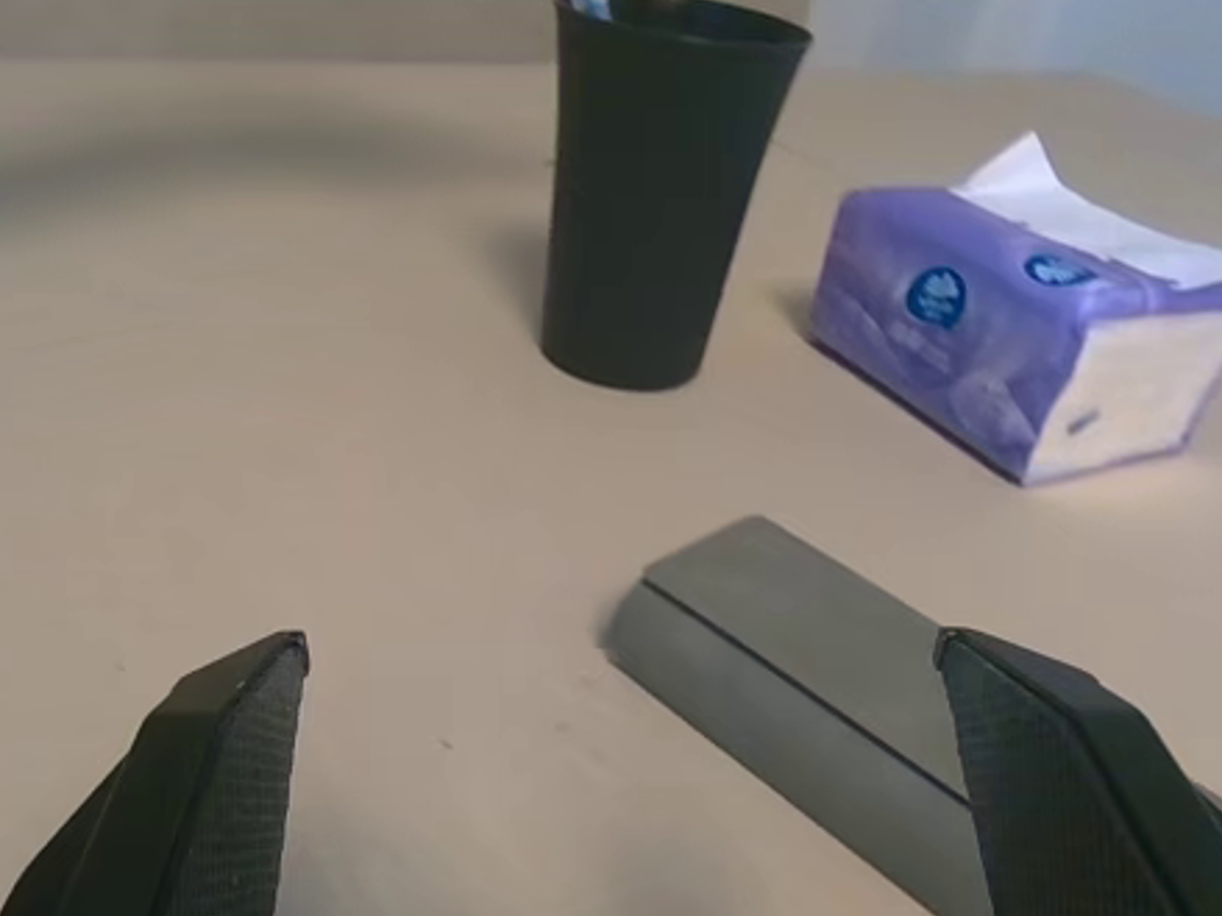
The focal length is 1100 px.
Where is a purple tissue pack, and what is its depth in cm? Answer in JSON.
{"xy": [1053, 354], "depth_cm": 34.2}
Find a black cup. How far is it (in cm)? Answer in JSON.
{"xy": [675, 87], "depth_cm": 31.9}
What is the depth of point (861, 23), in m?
1.246
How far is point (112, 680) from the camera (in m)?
0.250
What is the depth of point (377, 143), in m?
0.577
